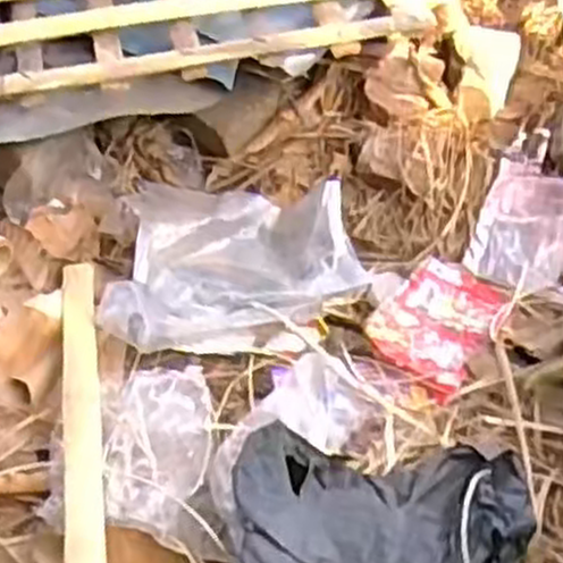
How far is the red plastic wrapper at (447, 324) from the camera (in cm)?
86.7
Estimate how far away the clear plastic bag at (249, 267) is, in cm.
92.5
